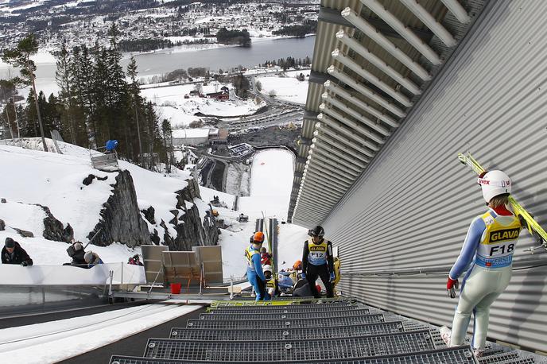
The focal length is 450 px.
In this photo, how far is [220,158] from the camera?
7069cm

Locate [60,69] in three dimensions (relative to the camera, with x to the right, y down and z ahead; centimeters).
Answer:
(-1922, -1013, 4034)

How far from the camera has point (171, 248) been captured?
22.0m

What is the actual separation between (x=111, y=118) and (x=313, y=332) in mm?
38481

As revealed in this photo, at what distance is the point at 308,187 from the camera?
21531mm

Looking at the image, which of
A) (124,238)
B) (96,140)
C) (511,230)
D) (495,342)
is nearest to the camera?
(511,230)

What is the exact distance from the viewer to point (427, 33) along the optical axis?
8922 millimetres

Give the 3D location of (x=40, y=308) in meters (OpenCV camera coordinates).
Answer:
(-3.80, 2.07, 7.33)

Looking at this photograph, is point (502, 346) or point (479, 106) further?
point (479, 106)

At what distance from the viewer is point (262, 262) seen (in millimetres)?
10188

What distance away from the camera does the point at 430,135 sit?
8742mm

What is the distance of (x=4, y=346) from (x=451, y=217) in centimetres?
606

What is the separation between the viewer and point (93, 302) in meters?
8.47

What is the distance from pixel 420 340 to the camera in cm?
358

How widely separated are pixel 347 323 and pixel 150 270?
651 centimetres

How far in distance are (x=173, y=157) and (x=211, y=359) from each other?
61.4m

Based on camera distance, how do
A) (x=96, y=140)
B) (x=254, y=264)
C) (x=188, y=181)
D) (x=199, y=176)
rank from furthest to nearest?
(x=199, y=176)
(x=96, y=140)
(x=188, y=181)
(x=254, y=264)

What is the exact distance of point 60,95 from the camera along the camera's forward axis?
141ft

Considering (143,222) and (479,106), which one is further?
(143,222)

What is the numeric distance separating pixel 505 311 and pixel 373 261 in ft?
25.4

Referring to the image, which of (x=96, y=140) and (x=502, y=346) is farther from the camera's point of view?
(x=96, y=140)

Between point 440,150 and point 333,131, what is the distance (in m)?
6.36

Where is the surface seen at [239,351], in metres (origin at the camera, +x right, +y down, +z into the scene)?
(-0.25, 1.28, 3.37)
